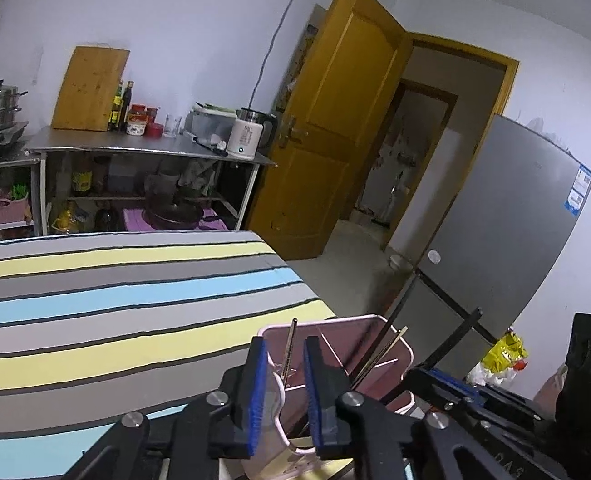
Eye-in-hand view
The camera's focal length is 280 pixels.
**Question:** Pixel [360, 294] is how far from the camera, in feet?
**Answer:** About 6.7ft

**Question:** Please report the distance between the lens and pixel [347, 261]. (Unit: feet)
**Answer:** About 8.2ft

**Question:** which of pixel [441, 187] and pixel [233, 258] does the camera see from farther away
**Answer:** Pixel [441, 187]

**Question:** Distance of pixel [227, 37] from the lens, in feet?
**Answer:** About 4.1ft

